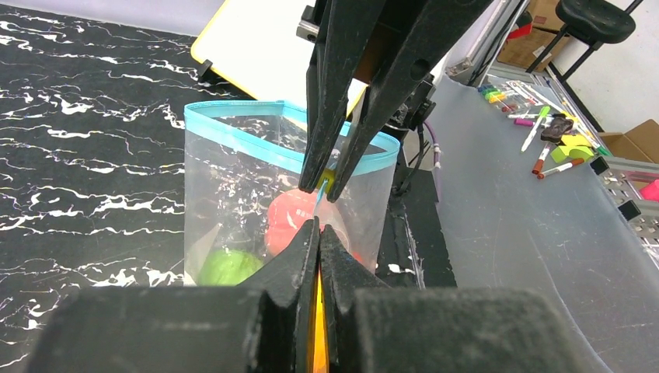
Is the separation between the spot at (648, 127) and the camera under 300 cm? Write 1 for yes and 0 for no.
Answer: 1
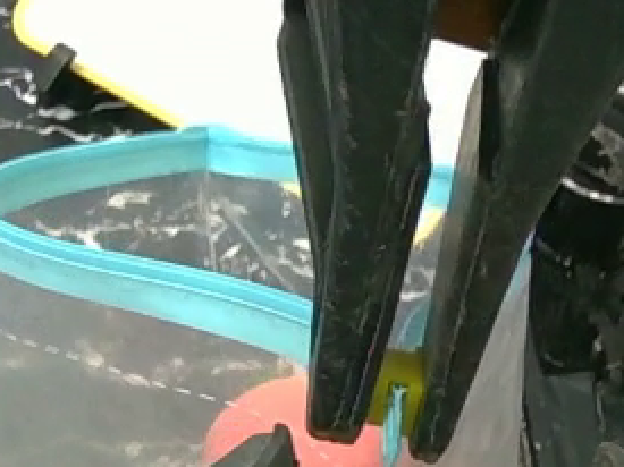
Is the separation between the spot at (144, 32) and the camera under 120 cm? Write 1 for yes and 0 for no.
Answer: 1
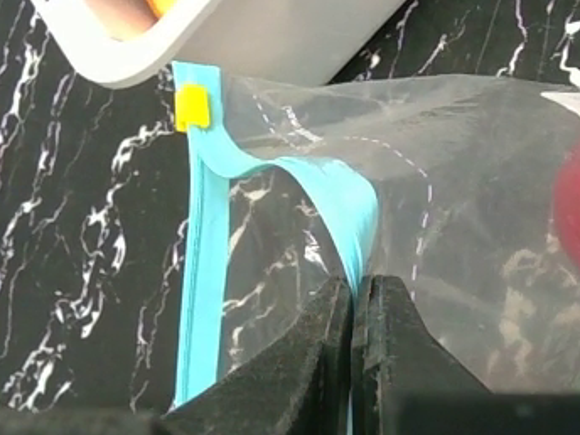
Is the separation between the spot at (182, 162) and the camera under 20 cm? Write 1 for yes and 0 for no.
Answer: 0
